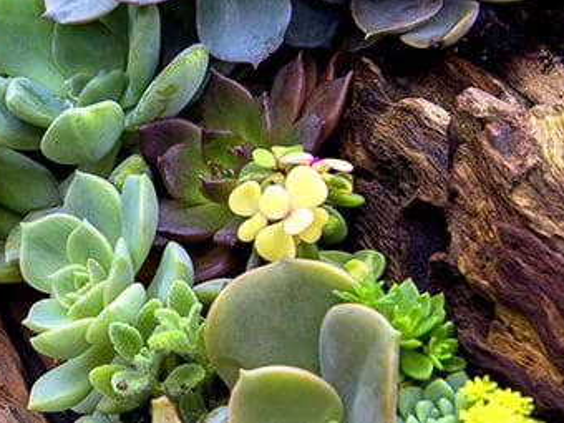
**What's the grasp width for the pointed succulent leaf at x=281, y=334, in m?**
I'd put it at 0.042m.

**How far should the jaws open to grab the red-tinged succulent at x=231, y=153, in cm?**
About 6.4cm across.

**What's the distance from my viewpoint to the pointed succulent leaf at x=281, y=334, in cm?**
It's roughly 53.7cm from the lens.

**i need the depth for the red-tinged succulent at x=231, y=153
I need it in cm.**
The depth is 56.8cm.

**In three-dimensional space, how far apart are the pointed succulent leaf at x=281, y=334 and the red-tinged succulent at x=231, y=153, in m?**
0.056m or so.

